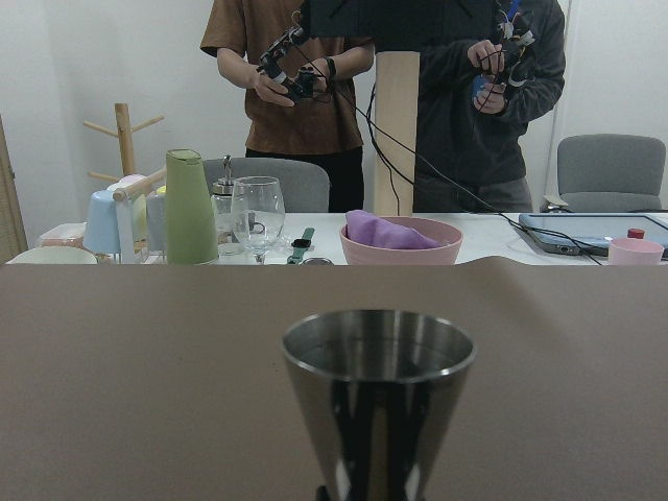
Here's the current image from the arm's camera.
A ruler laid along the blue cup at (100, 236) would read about 9cm.
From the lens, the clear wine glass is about 66cm away.
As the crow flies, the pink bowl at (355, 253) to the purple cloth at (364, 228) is 8cm.
